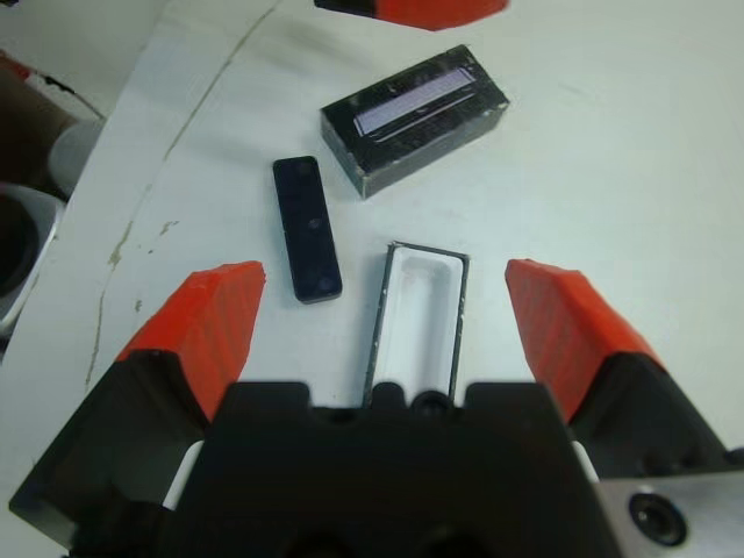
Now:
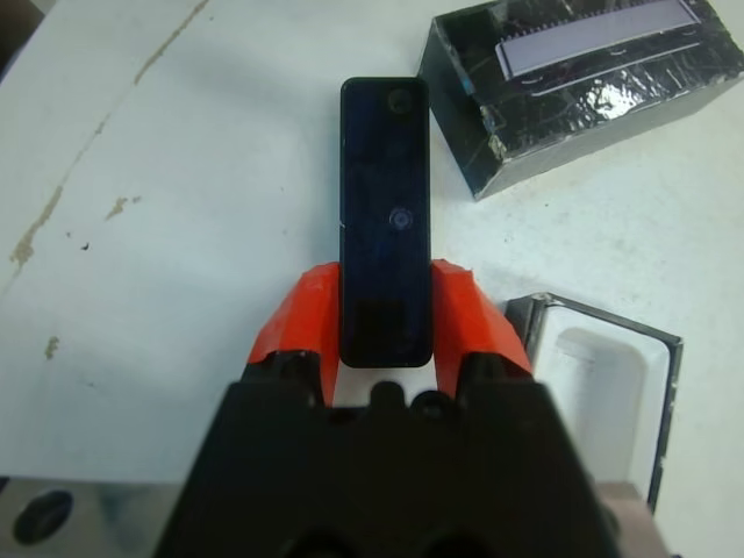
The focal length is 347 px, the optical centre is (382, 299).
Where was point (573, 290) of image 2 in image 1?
[421, 240]
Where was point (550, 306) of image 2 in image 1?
[395, 247]
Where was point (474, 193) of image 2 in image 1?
[362, 196]
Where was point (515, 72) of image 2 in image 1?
[365, 131]
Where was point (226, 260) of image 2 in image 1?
[227, 249]
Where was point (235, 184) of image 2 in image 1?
[227, 208]
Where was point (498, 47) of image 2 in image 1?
[355, 119]
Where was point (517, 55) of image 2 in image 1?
[366, 122]
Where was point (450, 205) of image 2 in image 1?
[351, 204]
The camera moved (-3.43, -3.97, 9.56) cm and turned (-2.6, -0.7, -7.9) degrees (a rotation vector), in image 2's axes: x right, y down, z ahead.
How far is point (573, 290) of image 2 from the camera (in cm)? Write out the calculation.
In image 1: (421, 240)
Lens distortion: small
With the camera's turn undone = (421, 240) rotated by (2.6, 0.7, 7.9) degrees = (435, 230)
Disparity in x = 435 − 573 = -138 px
Pixels from centre = 435 − 382 = 53 px
Depth = (focal length × move right − pixels from centre × move ahead) / disparity = (347 × (-3.43) − 53 × 9.56) / (-138) = (-1190.21 − 506.68) / (-138) = -1696.89 / (-138) = 12.3 cm
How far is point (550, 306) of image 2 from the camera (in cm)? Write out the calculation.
In image 1: (395, 247)
Lens distortion: small
With the camera's turn undone = (395, 247) rotated by (2.6, 0.7, 7.9) degrees = (408, 233)
Disparity in x = 408 − 550 = -142 px
Pixels from centre = 408 − 382 = 26 px
Depth = (focal length × move right − pixels from centre × move ahead) / disparity = (347 × (-3.43) − 26 × 9.56) / (-142) = (-1190.21 − 248.56) / (-142) = -1438.77 / (-142) = 10.1 cm
